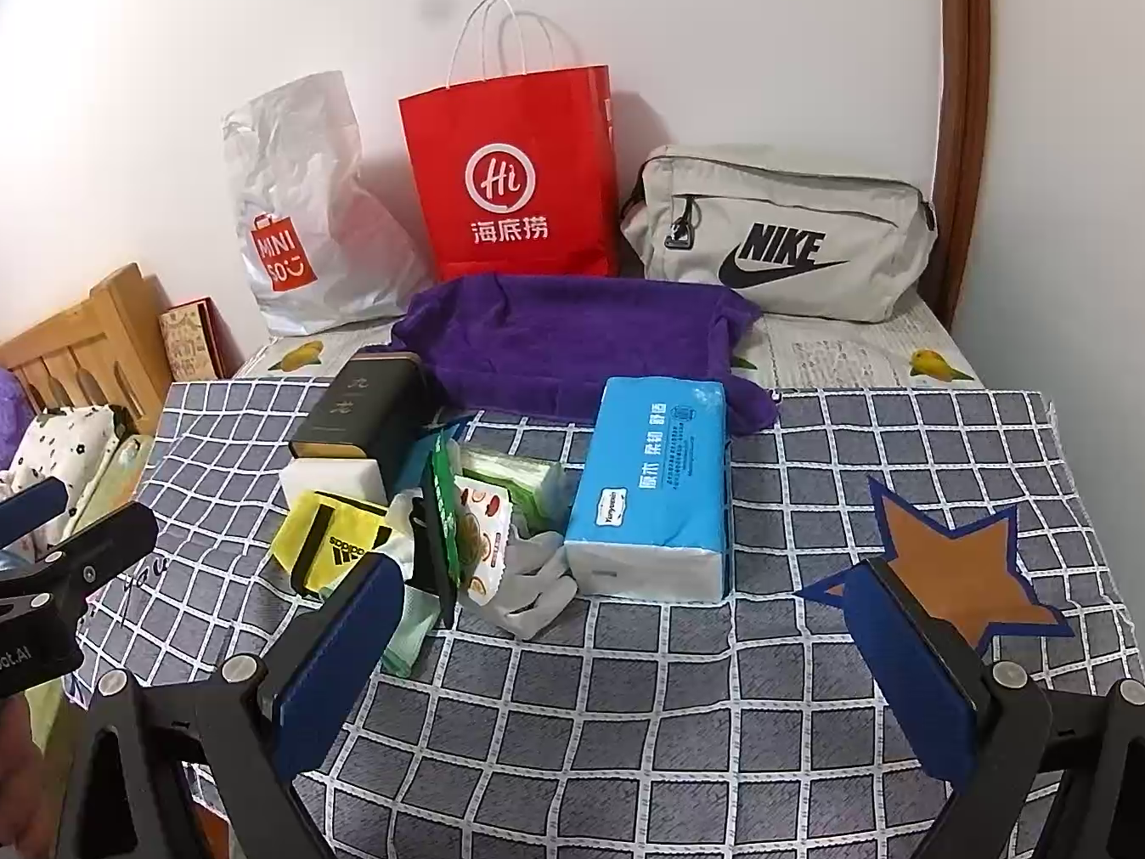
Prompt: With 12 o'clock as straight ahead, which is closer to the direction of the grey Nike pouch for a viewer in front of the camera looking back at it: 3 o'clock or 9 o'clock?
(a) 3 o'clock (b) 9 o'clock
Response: b

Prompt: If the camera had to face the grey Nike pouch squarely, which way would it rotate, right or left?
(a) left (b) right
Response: b

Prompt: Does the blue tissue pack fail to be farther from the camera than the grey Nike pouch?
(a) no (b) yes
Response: b

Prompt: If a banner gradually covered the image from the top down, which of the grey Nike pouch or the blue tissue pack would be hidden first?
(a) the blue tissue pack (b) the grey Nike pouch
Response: b

